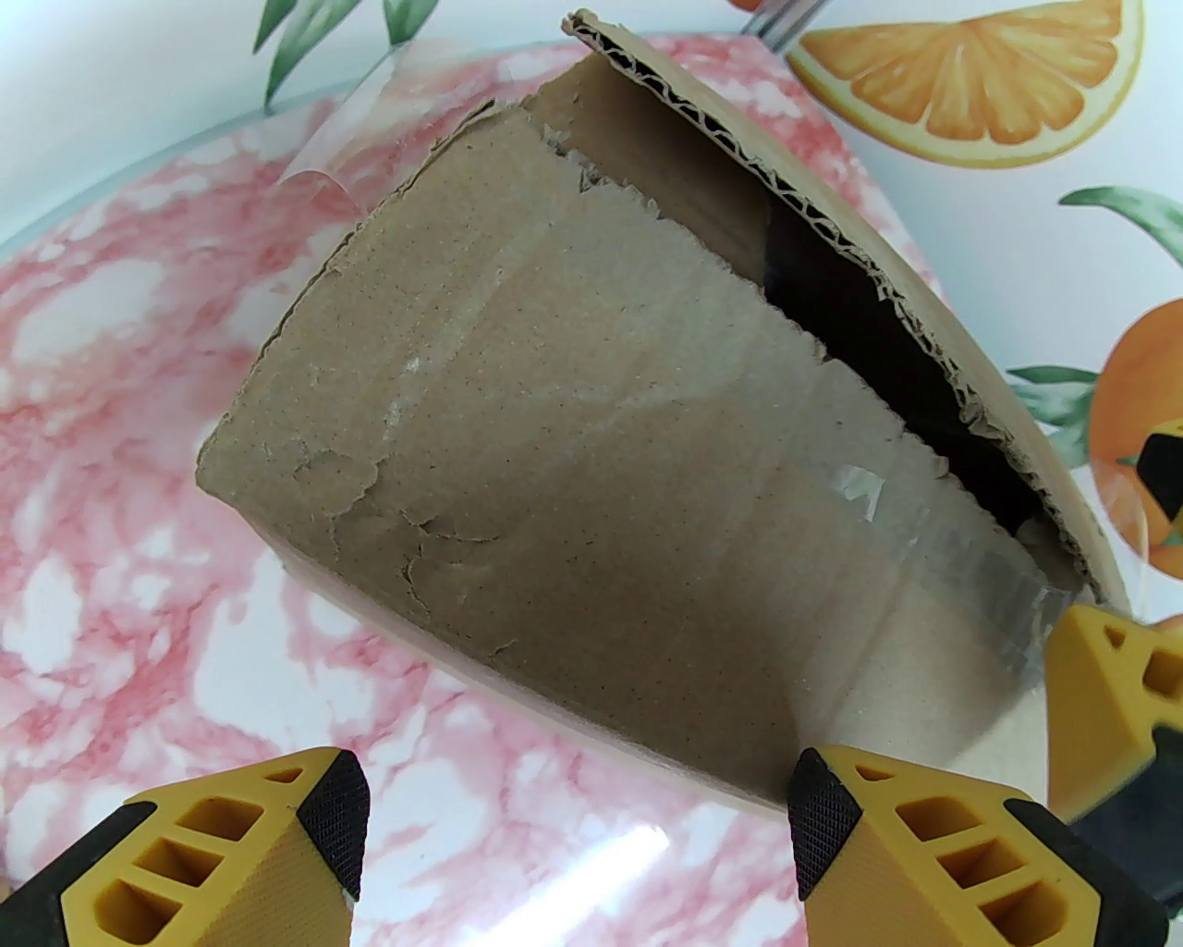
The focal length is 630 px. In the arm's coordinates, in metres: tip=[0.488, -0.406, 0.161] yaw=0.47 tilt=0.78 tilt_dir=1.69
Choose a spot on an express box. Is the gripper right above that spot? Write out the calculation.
Express box: at (554, 483)
Going straight down, the gripper lands at: (417, 684)
Offset right in the picture ≈ -0.006 m, after correcting for the viewing angle (in raw pixels, the point is right of the landing spot)
Offset up in the picture ≈ 0.041 m
Picture right, in the arm's axes = (cos(yaw), sin(yaw)) = (cos(0.47), sin(0.47)) = (0.892, 0.453)
Picture up, in the arm's axes = (-sin(yaw), cos(yaw)) = (-0.453, 0.892)
Move = offset right × picture right + offset up × picture up = -0.006 × (0.892, 0.453) + 0.041 × (-0.453, 0.892) = (-0.024, 0.034) m
New position = tip + move = (0.488, -0.406) + (-0.024, 0.034) = (0.464, -0.372) m
Distance to move = √((-0.024)² + 0.034²) = 0.042 m
Lined up (within 0.02 m)? 0.042 ≥ 0.02, so no
